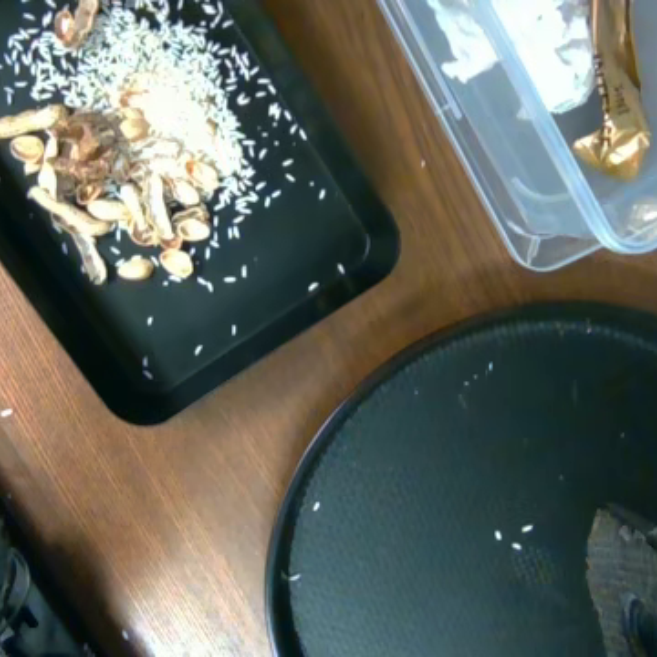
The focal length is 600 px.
The hand is nearer to either the black tray @ (325,243) or the brown wrapper, and that one is the black tray.
